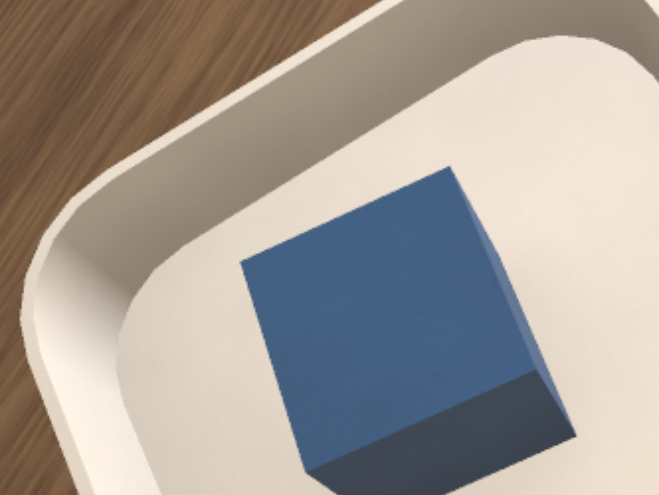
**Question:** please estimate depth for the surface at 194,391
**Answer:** 277 mm.

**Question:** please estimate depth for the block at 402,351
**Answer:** 219 mm.

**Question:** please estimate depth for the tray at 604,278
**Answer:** 256 mm.

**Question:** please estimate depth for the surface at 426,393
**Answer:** 214 mm.

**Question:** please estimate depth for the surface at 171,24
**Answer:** 323 mm.

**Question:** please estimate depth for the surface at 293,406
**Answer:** 221 mm.

